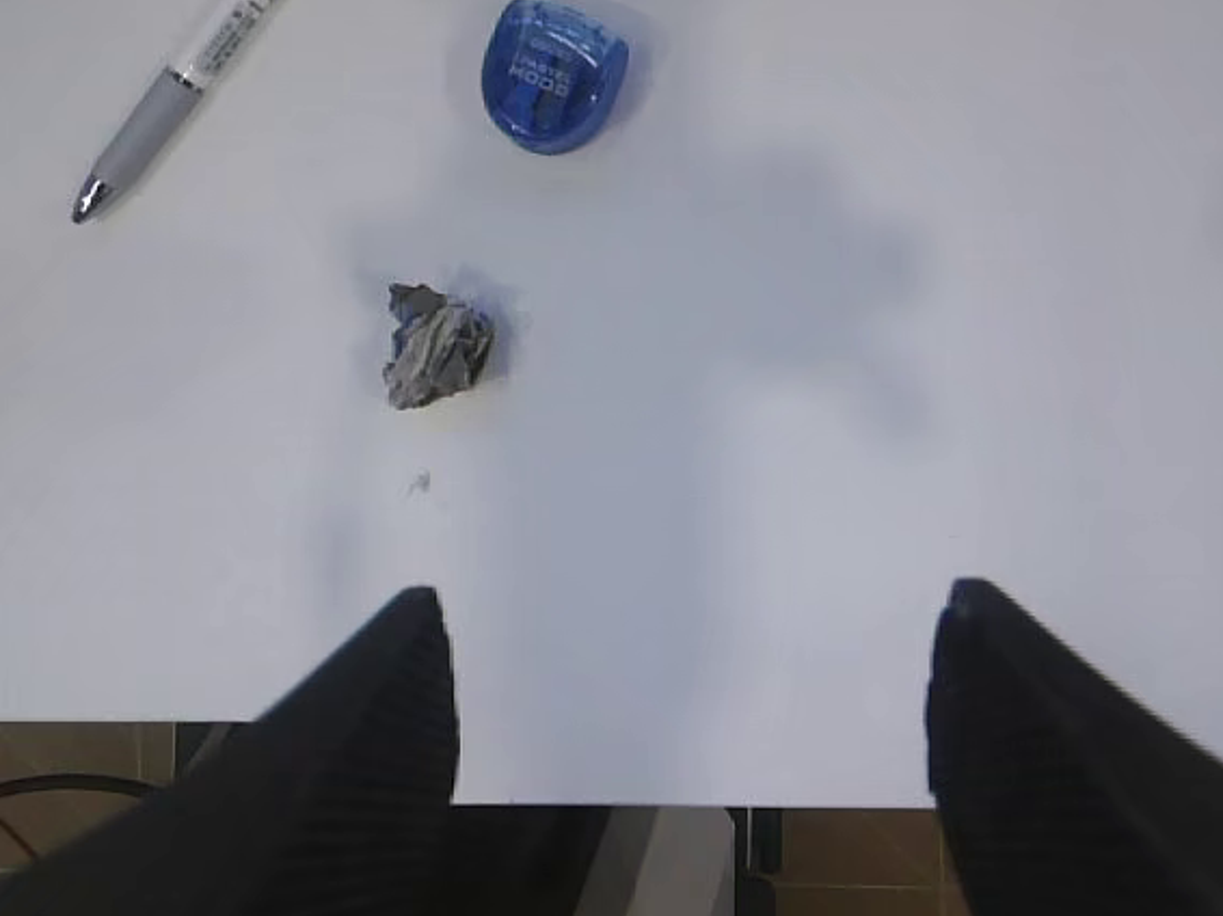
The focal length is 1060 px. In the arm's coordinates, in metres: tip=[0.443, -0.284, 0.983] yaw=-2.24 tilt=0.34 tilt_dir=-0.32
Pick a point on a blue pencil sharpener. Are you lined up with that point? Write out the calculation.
Blue pencil sharpener: at (552, 65)
Going straight down, the gripper lands at: (748, 410)
Gap right in the image ≈ -0.055 m
Gap up in the image ≈ 0.097 m
Image right, in the arm's axes = (cos(yaw), sin(yaw)) = (cos(-2.24), sin(-2.24)) = (-0.620, -0.784)
Image up, in the arm's axes = (-sin(yaw), cos(yaw)) = (0.784, -0.620)
Move = gap right × image right + gap up × image up = -0.055 × (-0.620, -0.784) + 0.097 × (0.784, -0.620) = (0.110, -0.017) m
Target = tip + move = (0.443, -0.284) + (0.110, -0.017) = (0.553, -0.301) m
Distance to move = √(0.110² + (-0.017)²) = 0.111 m
Lined up (within 0.02 m)? 0.111 ≥ 0.02, so no
